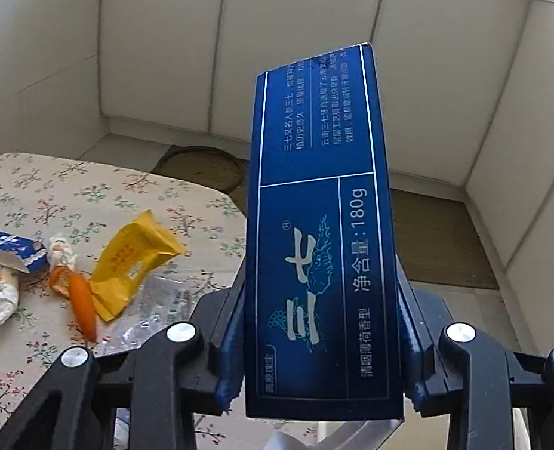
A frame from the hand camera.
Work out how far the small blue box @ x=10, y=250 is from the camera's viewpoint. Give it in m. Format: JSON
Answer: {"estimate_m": 0.345}
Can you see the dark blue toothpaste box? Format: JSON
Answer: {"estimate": true}
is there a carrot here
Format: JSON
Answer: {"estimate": true}
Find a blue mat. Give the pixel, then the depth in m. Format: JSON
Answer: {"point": null, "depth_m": null}
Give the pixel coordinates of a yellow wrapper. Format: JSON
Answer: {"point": [132, 259]}
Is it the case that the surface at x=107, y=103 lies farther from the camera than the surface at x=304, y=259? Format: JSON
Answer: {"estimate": true}
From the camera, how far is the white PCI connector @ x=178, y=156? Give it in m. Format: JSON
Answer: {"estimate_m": null}
